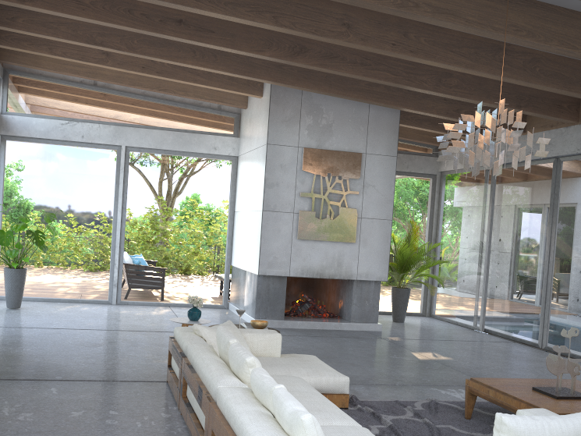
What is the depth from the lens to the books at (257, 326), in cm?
706.3
